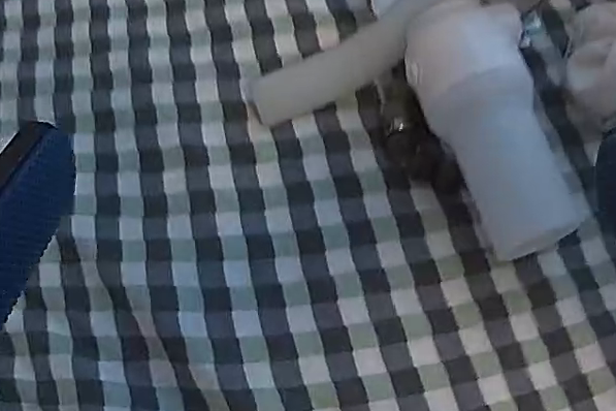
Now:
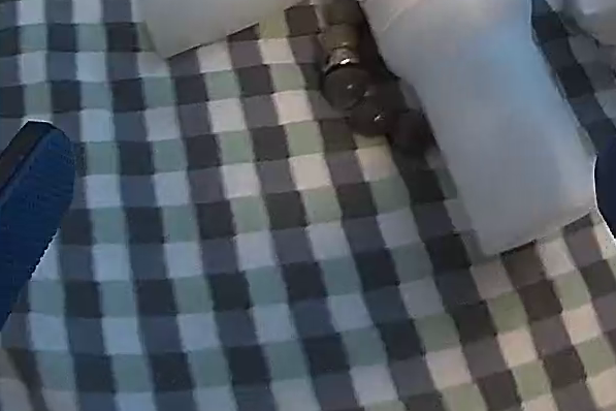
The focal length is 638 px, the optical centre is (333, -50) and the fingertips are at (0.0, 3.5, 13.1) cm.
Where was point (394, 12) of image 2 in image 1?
[435, 93]
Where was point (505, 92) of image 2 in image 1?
[512, 149]
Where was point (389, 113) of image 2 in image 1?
[432, 163]
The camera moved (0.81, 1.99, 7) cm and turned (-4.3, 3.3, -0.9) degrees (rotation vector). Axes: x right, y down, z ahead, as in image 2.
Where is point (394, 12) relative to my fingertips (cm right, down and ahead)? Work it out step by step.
In image 1: (435, 93)
Lens distortion: too large to triangulate
Estimated depth ≈ 15.8 cm
Right of the camera = (x - centre x) * depth / focal length = (394 - 333) * 15.8 / 638 = 1.5 cm
Down from the camera = (y - centre y) * depth / focal length = (12 - (-50)) * 15.8 / 638 = 1.5 cm
Offset = (right, down, depth) - fingertips = (1.5, 1.5, 15.8) - (0.0, 3.5, 13.1) = (1.5, -2.0, 2.7) cm
Would the fingertips close on that exact spot? no
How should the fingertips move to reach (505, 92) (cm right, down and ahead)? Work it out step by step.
In image 1: (512, 149)
Lens distortion: too large to triangulate
Estimated depth ≈ 14.3 cm
Right of the camera ≈ 4.0 cm
Down from the camera ≈ 3.3 cm
Offset = (right, down, depth) - fingertips = (4.0, 3.3, 14.3) - (0.0, 3.5, 13.1) = (4.0, -0.2, 1.2) cm
Would the fingertips close on that exact spot? maybe
